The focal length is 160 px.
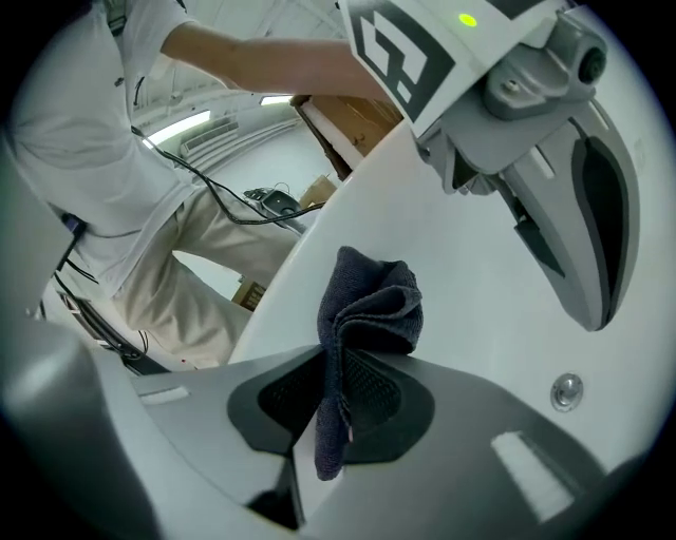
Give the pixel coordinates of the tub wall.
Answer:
[455, 307]

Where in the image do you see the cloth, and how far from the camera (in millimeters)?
(365,317), 99 millimeters

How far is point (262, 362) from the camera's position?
2.82 inches

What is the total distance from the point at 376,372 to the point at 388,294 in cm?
4.9

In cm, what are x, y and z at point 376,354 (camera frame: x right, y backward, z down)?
(2.2, -8.3, 5.0)

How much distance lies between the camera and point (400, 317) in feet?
0.308

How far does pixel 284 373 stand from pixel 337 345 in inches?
1.67

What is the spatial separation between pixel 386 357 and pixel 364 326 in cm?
2.3

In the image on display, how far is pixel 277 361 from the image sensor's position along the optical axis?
2.99 inches

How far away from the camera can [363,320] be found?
0.321 feet

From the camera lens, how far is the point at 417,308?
9.5 centimetres

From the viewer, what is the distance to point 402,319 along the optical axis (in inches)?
3.70

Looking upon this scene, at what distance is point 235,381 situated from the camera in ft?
0.168

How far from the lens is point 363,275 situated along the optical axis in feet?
0.367

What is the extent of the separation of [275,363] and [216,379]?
0.030 m

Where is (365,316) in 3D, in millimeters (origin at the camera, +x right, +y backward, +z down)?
(18, -100, 33)
